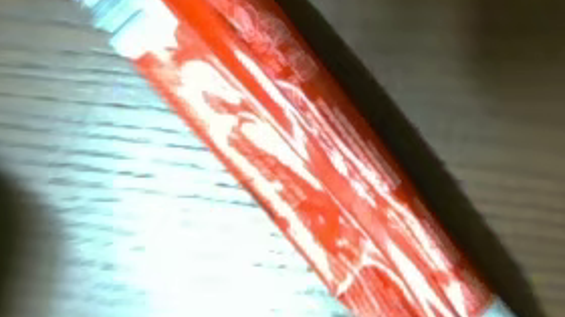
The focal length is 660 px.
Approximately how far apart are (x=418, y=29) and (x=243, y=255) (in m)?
0.063

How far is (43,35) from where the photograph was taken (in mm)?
135

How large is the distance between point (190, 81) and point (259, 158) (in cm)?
2.0

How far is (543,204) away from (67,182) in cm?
10.4

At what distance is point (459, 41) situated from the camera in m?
0.126

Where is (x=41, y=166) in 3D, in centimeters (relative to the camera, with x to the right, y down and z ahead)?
(-5.3, 0.2, 14.6)

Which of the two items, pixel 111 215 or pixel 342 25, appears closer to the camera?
pixel 342 25

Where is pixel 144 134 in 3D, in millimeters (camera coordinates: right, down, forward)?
(-29, -5, 141)

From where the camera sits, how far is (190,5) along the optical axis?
0.381 ft

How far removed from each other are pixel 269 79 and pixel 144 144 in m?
0.037

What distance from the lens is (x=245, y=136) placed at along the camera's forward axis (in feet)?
0.410

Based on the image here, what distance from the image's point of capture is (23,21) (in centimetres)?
13.4

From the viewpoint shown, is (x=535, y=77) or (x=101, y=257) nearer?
(x=535, y=77)

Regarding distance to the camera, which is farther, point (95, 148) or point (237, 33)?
point (95, 148)

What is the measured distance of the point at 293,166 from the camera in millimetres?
127

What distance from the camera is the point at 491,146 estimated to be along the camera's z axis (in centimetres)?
13.3

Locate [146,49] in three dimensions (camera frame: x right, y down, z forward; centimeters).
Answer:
(-2.5, -2.0, 12.0)

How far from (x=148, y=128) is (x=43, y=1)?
3.3cm

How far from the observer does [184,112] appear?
0.413ft

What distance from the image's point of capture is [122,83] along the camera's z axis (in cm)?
13.7

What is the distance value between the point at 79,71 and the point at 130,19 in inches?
1.00
